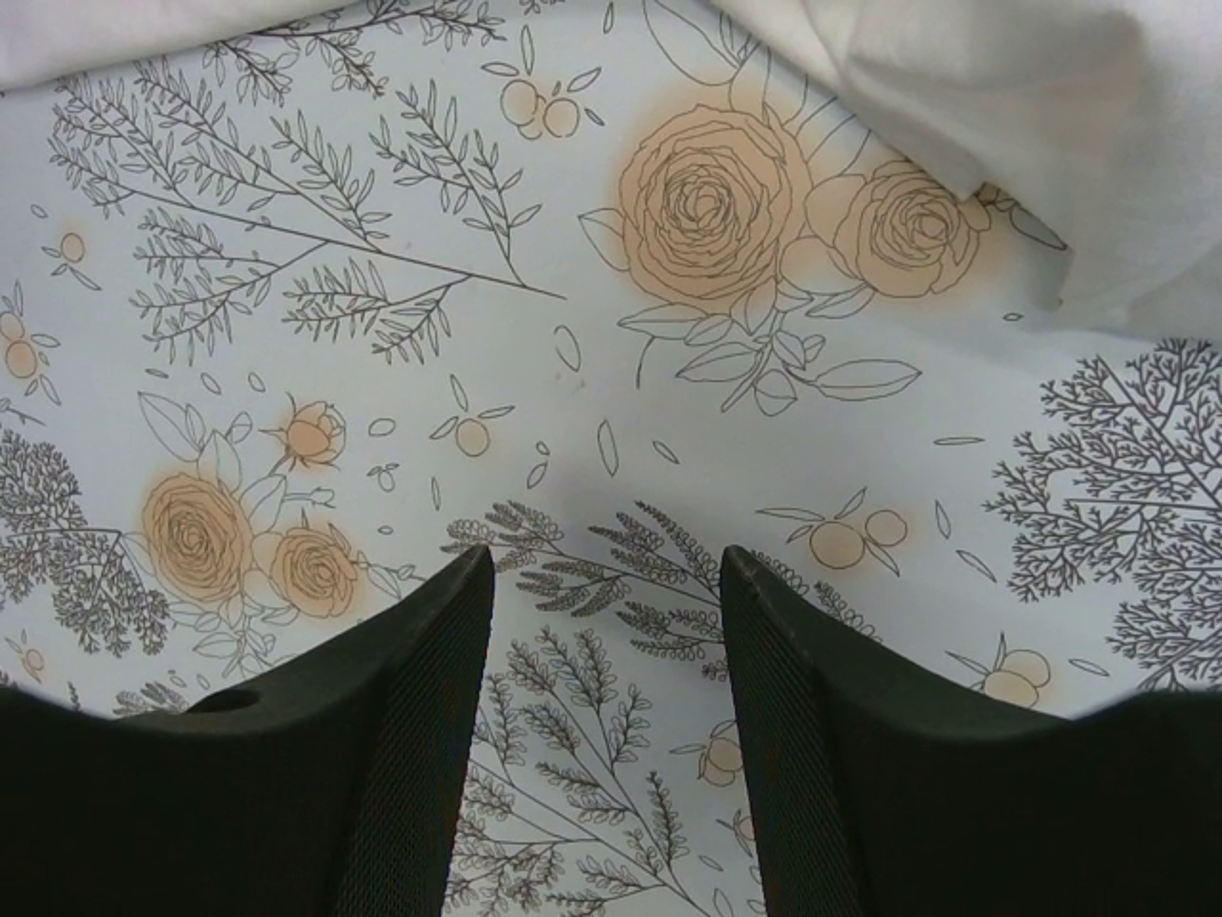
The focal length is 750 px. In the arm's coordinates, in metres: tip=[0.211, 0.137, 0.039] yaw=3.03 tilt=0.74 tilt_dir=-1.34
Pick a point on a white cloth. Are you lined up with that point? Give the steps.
White cloth: at (1079, 106)
Spot straight below the gripper: (642, 527)
Error right in the image ≈ 0.071 m
Error up in the image ≈ 0.074 m
Image right, in the arm's axes = (cos(yaw), sin(yaw)) = (cos(3.03), sin(3.03)) = (-0.994, 0.111)
Image up, in the arm's axes = (-sin(yaw), cos(yaw)) = (-0.111, -0.994)
Move = error right × image right + error up × image up = 0.071 × (-0.994, 0.111) + 0.074 × (-0.111, -0.994) = (-0.079, -0.066) m
New position = tip + move = (0.211, 0.137) + (-0.079, -0.066) = (0.132, 0.071) m
Length of the move = √((-0.079)² + (-0.066)²) = 0.103 m
Lined up (within 0.02 m)? 0.103 ≥ 0.02, so no
